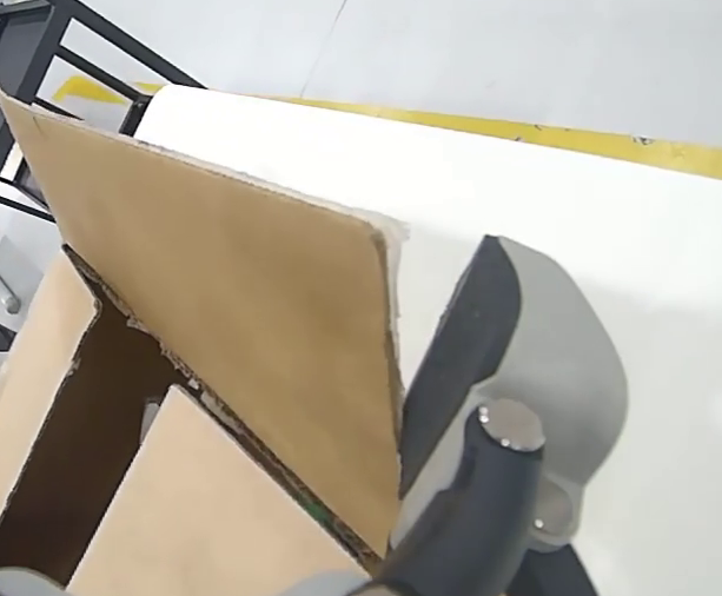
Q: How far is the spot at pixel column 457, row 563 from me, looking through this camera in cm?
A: 7.2 centimetres
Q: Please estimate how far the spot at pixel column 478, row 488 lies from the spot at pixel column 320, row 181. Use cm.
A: 38.9 centimetres
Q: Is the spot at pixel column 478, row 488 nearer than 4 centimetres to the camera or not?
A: nope
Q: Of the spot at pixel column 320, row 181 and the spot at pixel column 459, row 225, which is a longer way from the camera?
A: the spot at pixel column 320, row 181
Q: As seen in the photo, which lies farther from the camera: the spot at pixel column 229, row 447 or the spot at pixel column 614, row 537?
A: the spot at pixel column 614, row 537
